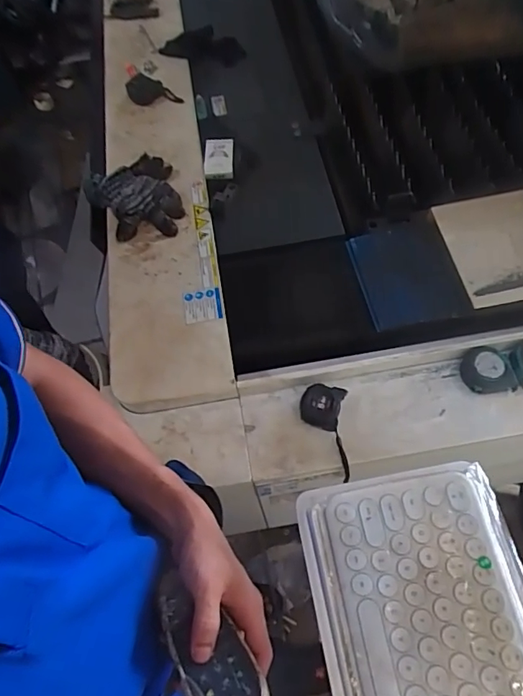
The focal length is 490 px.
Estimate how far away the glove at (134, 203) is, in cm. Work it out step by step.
Endpoints: (88, 199), (172, 167)
Physical size ~ 17.7 cm
Size in the image = sqrt((172 - 88)**2 + (199 - 167)**2) = 90 px
Depth = focal length * physical size / size in the image = 490 * 17.7 / 90 = 96.4 cm
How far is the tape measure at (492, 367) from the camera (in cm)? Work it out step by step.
Endpoints: (459, 373), (515, 373)
Physical size ~ 9.2 cm
Size in the image = 515 - 459 = 56 px
Depth = focal length * physical size / size in the image = 490 * 9.2 / 56 = 80.5 cm
